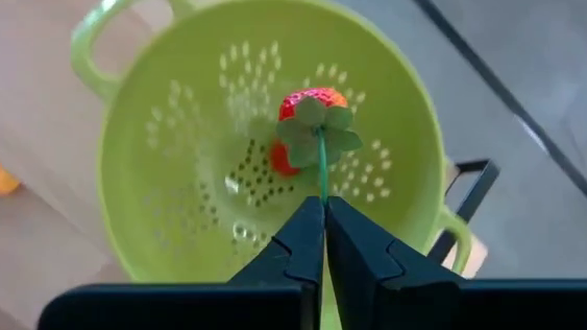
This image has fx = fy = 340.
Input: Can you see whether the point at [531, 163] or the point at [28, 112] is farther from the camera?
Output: The point at [531, 163].
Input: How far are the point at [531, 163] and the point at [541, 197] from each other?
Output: My estimate is 17.4 centimetres.
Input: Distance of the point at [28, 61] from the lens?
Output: Somewhere near 18.1 centimetres.
